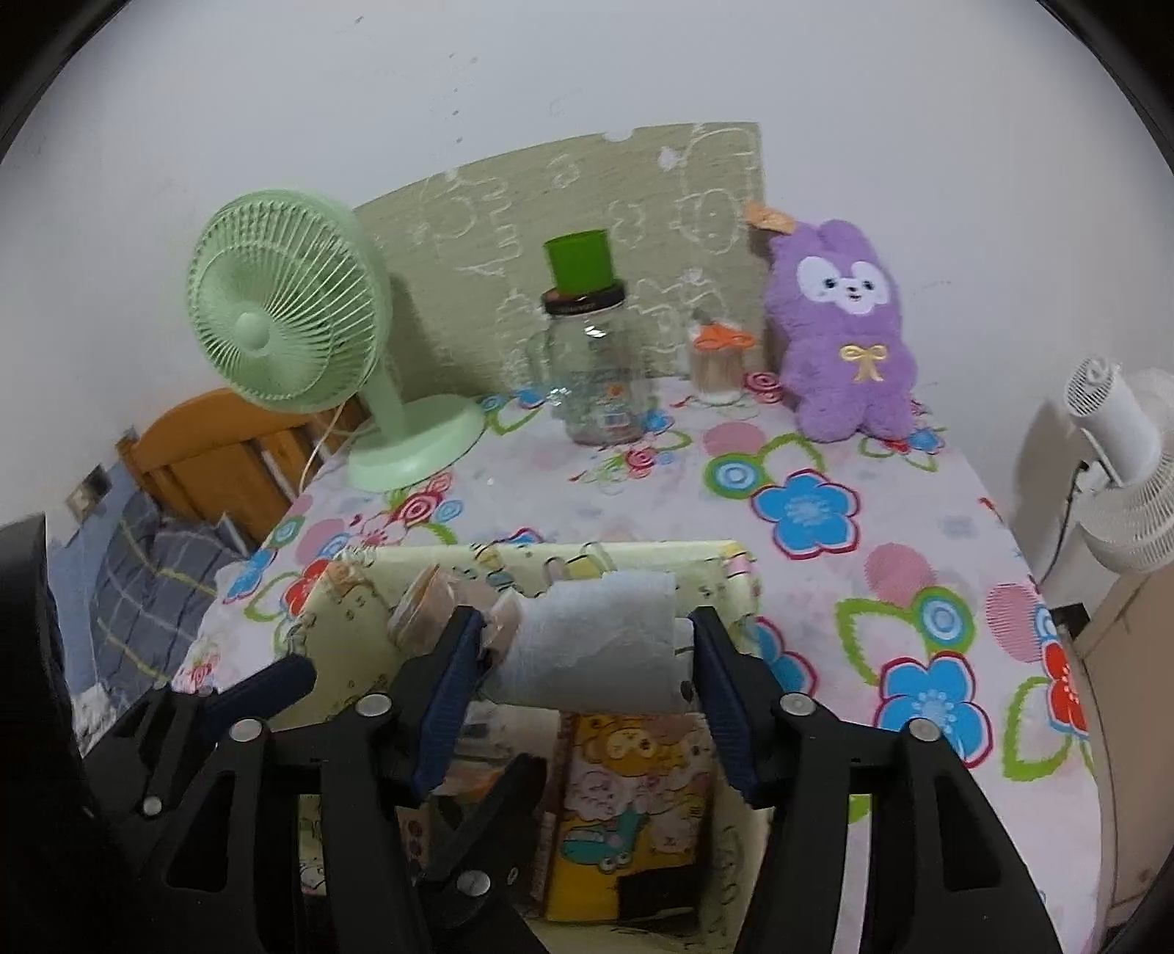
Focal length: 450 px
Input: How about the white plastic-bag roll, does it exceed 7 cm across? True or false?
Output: false
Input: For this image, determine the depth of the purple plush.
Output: 32 cm
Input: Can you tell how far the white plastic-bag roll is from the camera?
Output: 10 cm
